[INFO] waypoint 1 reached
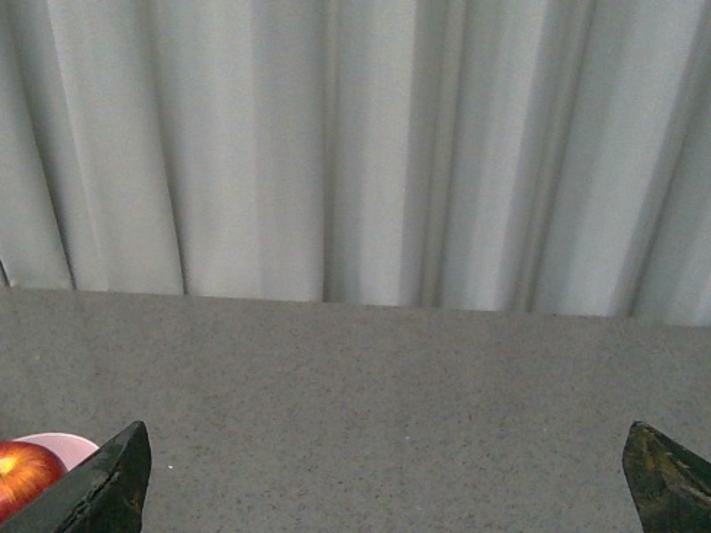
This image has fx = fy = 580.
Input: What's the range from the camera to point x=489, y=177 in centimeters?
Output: About 66.7 centimetres from the camera.
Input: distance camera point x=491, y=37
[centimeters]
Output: I'd say 61.0 centimetres.
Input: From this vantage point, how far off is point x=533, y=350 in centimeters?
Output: The depth is 63.7 centimetres.
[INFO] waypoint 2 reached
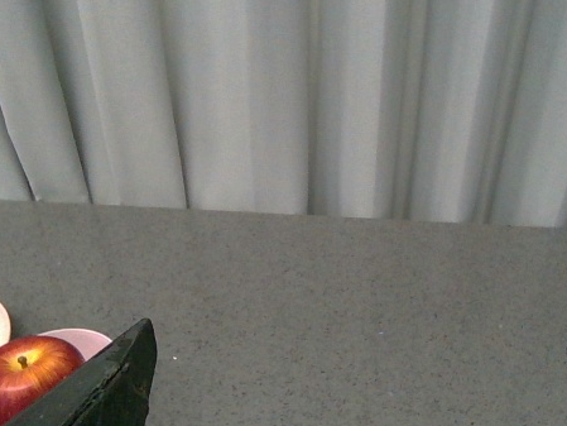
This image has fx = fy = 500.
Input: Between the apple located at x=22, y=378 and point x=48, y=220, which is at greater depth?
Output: The farther one is point x=48, y=220.
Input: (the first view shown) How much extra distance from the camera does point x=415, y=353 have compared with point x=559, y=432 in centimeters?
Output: 10.4 centimetres farther.
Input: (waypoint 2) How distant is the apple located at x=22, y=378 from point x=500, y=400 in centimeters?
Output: 38.4 centimetres
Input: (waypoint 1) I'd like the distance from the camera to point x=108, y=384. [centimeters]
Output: Roughly 56.0 centimetres from the viewpoint.
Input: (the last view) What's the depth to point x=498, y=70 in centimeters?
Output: Looks like 60.6 centimetres.
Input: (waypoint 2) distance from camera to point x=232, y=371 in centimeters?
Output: Estimated at 47.0 centimetres.
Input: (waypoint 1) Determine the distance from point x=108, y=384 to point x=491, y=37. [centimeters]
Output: roughly 52.3 centimetres
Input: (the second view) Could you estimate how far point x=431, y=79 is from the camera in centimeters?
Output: 64.2 centimetres, roughly.
